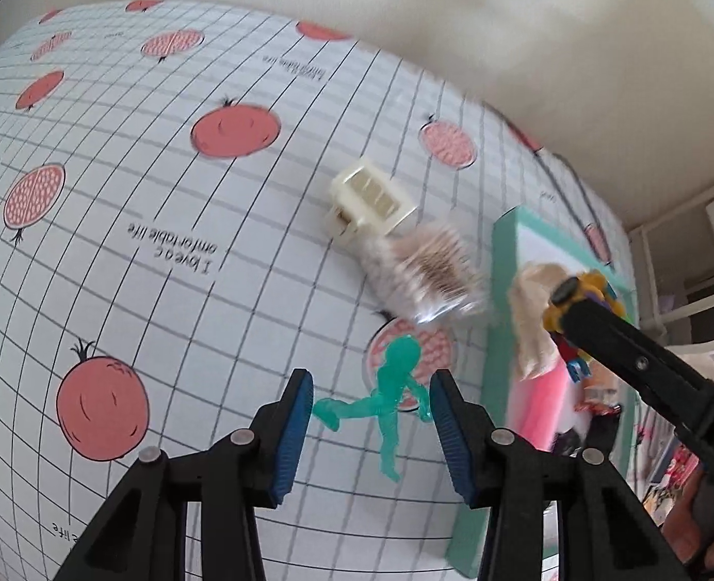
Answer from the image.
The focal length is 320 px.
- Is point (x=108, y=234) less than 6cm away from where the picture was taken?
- No
